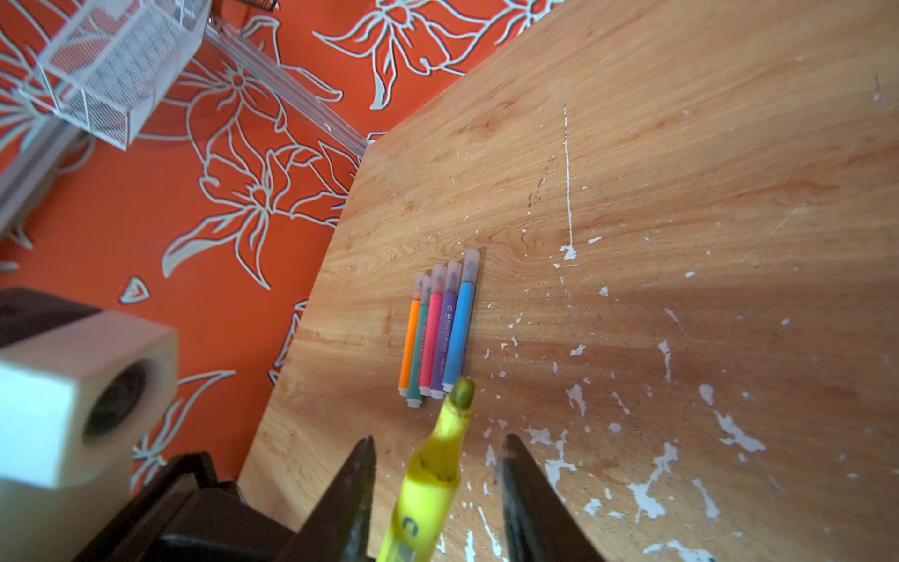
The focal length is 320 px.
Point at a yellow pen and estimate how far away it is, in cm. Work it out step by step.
Position in the image: (432, 478)
Endpoints: (411, 465), (459, 483)
Apparent span = √((459 − 411)² + (483 − 465)²) = 51 px
True span ≈ 1.4 cm
Depth = focal length × true span / apparent span = 320 × 1.4 / 51 = 8.8 cm
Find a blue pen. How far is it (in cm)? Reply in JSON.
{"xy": [472, 258], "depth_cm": 33.2}
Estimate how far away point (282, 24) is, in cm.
59.8
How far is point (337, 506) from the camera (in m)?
0.067
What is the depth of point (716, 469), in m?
0.155
